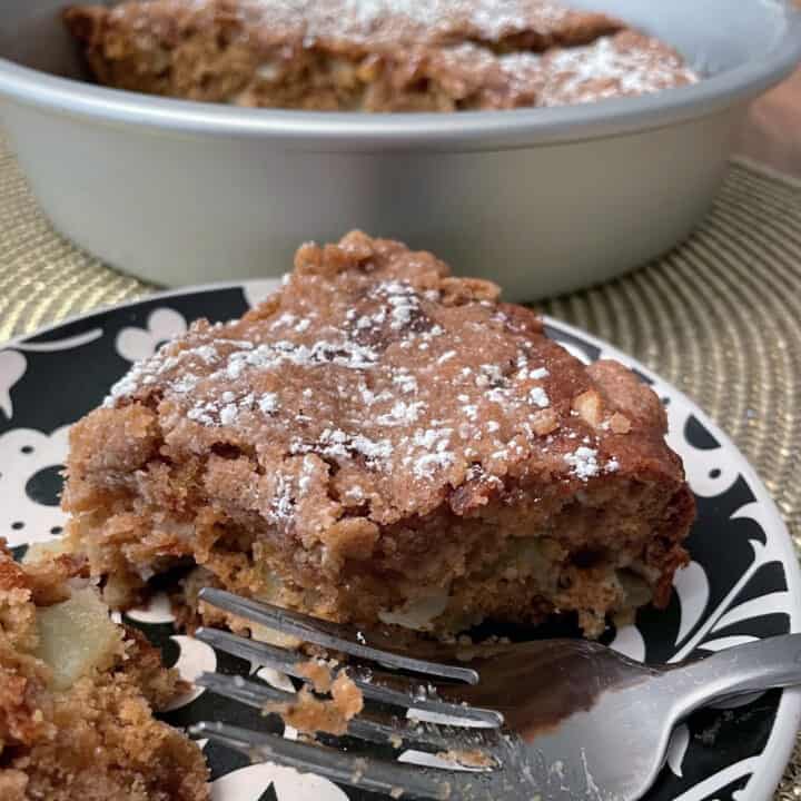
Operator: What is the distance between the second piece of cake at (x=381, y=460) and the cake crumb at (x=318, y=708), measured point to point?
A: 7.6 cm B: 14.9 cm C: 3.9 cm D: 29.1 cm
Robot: C: 3.9 cm
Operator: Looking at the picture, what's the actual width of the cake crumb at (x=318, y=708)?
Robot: 1.1 cm.
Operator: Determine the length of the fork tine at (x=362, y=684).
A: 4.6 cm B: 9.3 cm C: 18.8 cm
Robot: A: 4.6 cm
